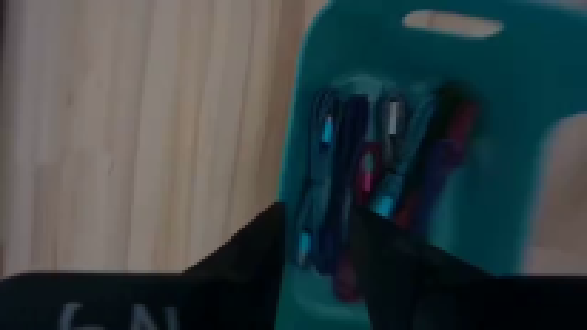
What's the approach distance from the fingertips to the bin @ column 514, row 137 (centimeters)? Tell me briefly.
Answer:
Approx. 13.5 cm.
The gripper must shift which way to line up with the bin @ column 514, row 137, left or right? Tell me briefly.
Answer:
Looks like right.
